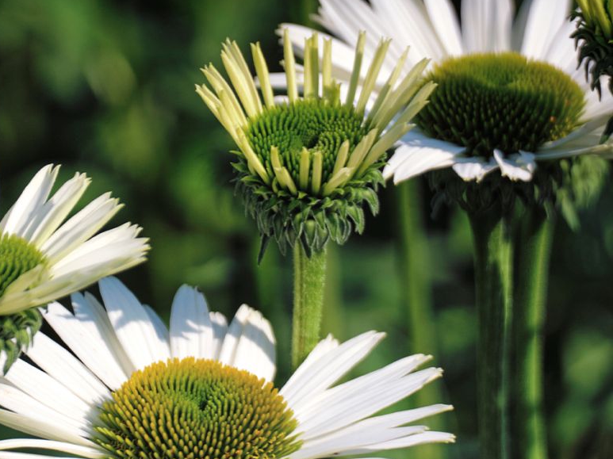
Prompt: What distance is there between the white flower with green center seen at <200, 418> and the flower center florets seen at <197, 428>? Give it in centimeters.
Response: 0.2 centimeters

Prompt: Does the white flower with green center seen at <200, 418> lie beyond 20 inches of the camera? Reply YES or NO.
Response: NO

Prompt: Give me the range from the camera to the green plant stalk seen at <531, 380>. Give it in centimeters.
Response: 34.2 centimeters

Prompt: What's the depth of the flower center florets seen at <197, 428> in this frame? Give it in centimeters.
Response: 27.1 centimeters

